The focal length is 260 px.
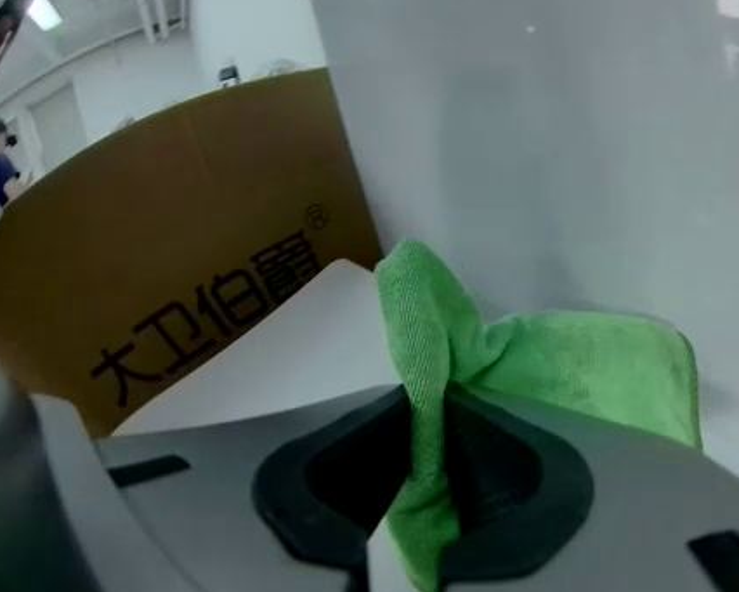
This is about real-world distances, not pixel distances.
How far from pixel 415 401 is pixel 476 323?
0.042 metres

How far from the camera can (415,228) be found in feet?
0.729

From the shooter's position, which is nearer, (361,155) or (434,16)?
(434,16)

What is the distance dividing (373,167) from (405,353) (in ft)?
0.593

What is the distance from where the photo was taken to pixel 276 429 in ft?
0.246

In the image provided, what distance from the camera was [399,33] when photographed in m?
0.110

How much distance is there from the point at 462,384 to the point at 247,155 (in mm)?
321

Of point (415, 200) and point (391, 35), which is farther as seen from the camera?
point (415, 200)

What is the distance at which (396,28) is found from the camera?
109 millimetres

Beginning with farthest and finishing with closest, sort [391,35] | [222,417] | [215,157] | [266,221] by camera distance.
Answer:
[266,221] → [215,157] → [222,417] → [391,35]

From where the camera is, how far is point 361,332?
20.2cm

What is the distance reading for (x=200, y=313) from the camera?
316 mm

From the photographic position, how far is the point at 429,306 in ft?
0.337

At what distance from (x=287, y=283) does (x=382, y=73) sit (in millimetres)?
283

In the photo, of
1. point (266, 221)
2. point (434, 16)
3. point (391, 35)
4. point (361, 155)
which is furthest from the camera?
point (266, 221)

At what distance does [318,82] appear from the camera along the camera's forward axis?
0.898 feet

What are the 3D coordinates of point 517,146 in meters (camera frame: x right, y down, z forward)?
(0.072, -0.075, 0.103)

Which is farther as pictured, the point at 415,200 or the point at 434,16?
the point at 415,200

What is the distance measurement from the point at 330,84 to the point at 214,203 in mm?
208

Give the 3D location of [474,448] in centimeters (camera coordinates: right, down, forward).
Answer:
(3.4, 5.5, 8.2)

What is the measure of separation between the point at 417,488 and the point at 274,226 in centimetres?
31.6

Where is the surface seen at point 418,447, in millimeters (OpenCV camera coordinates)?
(18, 63, 101)

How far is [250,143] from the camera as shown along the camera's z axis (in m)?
0.272
